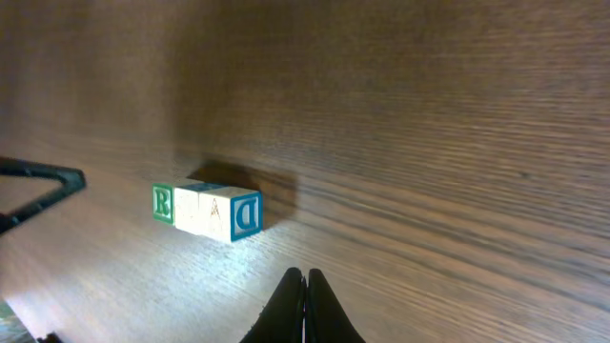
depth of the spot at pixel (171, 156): 27.7 centimeters
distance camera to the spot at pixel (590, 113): 11.8 centimeters
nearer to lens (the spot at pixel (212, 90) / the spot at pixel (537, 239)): the spot at pixel (537, 239)
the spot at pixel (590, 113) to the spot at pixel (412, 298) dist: 11.4 centimeters
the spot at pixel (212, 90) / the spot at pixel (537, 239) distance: 22.1 centimeters
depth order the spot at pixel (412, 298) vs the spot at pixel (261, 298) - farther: the spot at pixel (261, 298)
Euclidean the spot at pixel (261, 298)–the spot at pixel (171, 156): 14.7 centimeters
